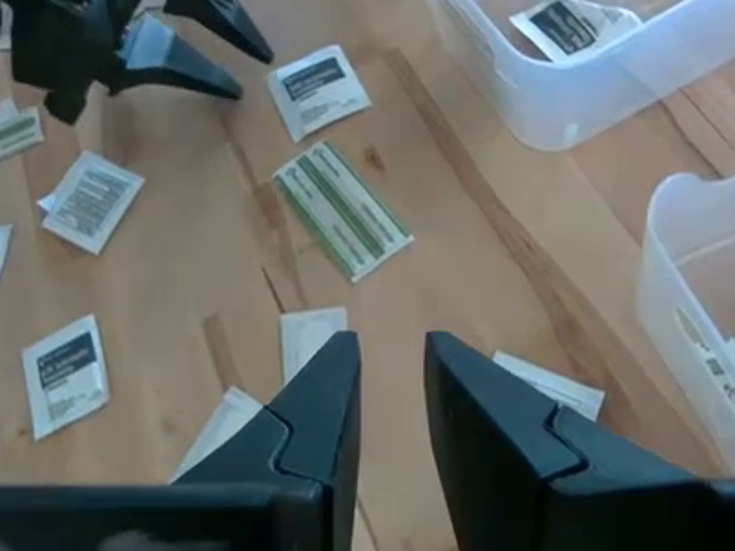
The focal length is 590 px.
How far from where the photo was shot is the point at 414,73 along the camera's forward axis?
1.174 ft

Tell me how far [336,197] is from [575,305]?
140 mm

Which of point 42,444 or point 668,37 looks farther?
point 42,444

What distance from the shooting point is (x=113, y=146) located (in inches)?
15.25

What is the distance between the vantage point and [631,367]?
272 mm

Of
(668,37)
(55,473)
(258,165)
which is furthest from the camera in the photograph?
(258,165)

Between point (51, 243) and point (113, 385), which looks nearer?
point (113, 385)

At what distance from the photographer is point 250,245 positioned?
338 mm

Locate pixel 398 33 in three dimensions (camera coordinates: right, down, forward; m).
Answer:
(0.019, -0.153, 0.372)

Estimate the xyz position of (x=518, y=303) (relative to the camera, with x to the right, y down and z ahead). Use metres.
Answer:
(0.074, 0.014, 0.294)

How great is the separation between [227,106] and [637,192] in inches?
9.82

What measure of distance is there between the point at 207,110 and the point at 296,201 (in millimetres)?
100

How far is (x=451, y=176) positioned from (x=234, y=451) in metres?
0.279

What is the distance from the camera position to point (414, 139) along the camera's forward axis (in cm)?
34.1

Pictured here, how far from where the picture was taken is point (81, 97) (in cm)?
33.8

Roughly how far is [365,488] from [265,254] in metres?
0.136

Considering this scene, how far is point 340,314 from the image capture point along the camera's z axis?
311mm

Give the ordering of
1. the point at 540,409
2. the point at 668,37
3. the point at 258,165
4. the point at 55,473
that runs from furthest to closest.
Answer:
the point at 258,165
the point at 55,473
the point at 668,37
the point at 540,409

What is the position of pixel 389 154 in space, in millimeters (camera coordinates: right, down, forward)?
(12, -70, 341)

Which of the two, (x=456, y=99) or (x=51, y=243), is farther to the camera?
(x=51, y=243)

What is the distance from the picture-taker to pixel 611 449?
0.218ft

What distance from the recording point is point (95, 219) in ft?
1.199

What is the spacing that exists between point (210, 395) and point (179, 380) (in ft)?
0.068
